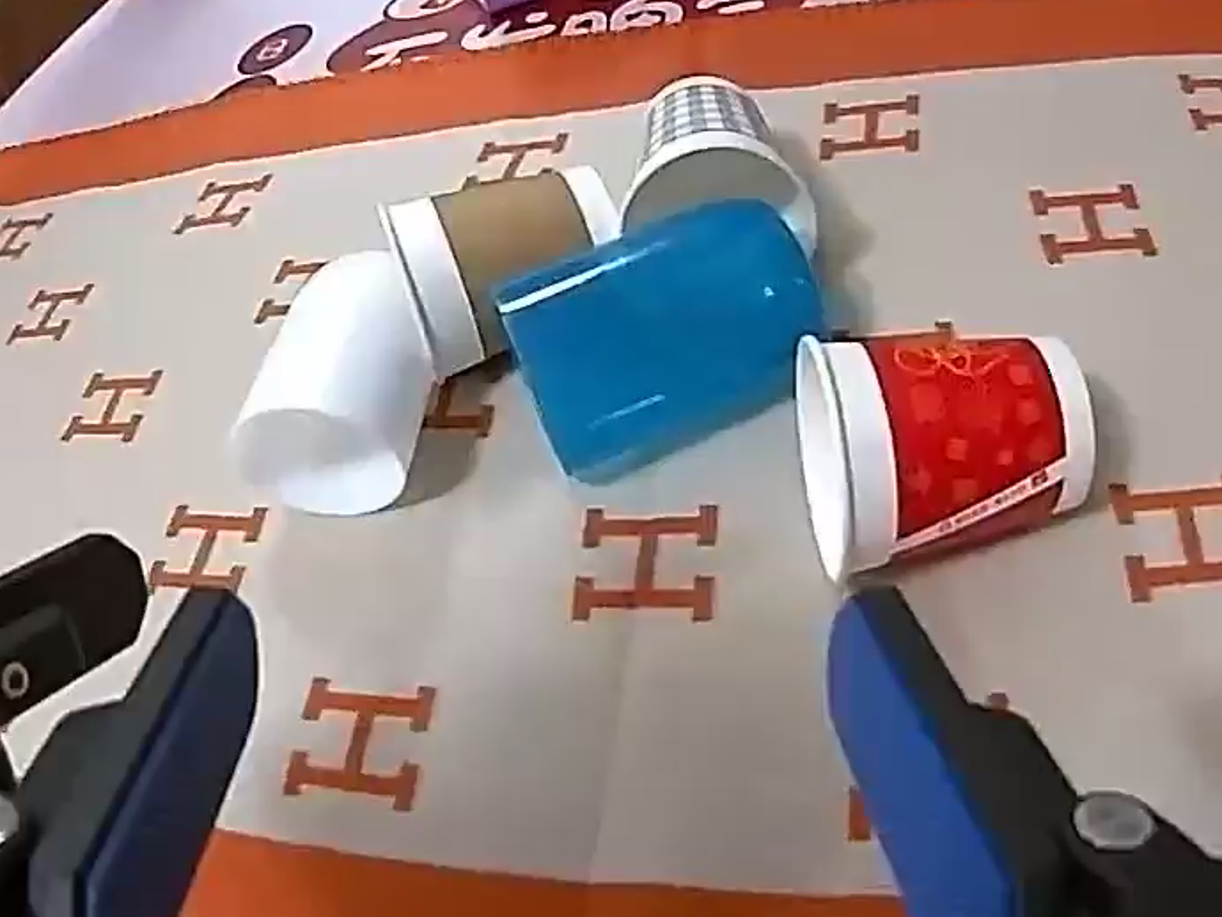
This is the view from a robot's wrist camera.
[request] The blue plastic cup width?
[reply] Approximately 0.099 meters.
